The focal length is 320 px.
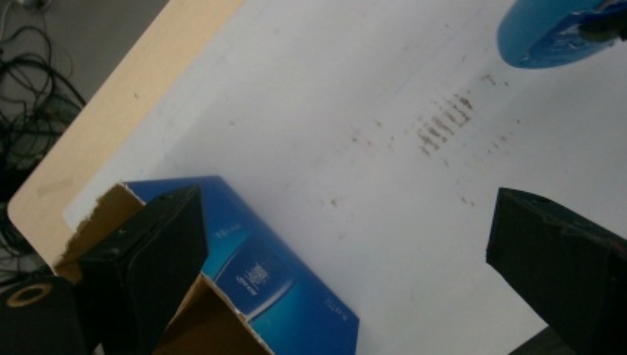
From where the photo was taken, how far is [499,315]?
14.03 inches

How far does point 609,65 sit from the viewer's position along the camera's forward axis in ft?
1.048

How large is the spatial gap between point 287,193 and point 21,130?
4.639ft

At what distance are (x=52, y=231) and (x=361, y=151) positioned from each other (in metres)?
0.460

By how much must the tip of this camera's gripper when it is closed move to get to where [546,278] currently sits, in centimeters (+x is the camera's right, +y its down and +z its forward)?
(4.5, 1.6, -3.9)

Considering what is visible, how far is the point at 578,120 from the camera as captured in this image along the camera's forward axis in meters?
0.328

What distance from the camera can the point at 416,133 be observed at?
1.169 feet

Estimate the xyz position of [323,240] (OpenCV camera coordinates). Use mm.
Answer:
(11, 74, 384)

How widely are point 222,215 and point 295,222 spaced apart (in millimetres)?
96

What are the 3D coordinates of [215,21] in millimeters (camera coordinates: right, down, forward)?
(-122, -193, 394)

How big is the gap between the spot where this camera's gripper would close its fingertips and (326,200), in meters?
0.267

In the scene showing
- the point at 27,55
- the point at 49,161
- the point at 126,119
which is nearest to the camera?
the point at 126,119

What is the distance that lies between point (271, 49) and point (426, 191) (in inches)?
9.60

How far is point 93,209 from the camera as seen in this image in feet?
0.807

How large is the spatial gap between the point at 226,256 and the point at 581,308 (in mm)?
249

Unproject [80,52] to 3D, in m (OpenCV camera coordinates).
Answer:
(-0.861, -0.463, 1.174)

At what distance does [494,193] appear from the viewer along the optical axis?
0.347m

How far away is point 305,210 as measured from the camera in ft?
1.263

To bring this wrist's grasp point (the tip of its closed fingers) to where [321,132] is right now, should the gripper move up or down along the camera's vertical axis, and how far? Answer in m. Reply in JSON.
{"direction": "up", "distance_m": 0.061}

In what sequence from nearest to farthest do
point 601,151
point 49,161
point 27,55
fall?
point 601,151 → point 49,161 → point 27,55

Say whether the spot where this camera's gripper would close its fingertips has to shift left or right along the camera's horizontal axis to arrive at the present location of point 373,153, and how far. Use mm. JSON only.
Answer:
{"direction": "right", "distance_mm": 58}

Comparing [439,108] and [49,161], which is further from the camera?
[49,161]

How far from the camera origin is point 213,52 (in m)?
0.392

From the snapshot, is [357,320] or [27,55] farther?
[27,55]

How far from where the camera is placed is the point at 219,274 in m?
0.248

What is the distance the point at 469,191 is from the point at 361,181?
0.118 m

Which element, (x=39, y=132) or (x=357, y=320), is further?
(x=39, y=132)
